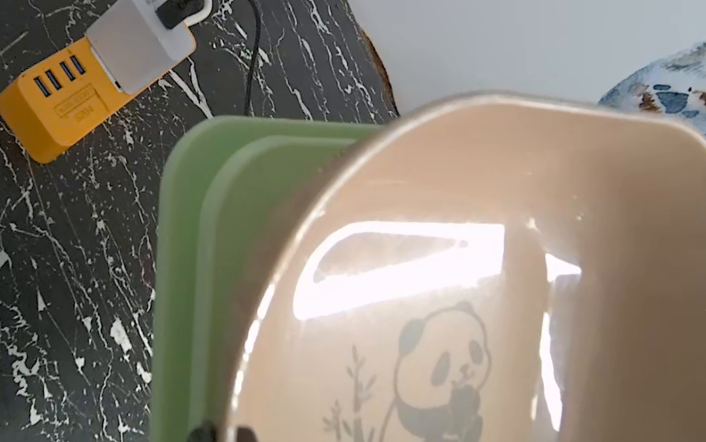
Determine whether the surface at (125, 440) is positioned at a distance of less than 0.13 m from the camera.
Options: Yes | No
No
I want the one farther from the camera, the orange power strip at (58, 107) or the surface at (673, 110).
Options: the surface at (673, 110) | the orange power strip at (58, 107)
the surface at (673, 110)
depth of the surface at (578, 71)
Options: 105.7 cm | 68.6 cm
68.6 cm
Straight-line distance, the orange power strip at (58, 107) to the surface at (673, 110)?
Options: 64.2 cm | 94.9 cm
64.2 cm
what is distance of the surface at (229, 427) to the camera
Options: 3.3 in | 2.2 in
3.3 in
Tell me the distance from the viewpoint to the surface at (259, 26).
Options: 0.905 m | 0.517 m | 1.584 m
0.517 m
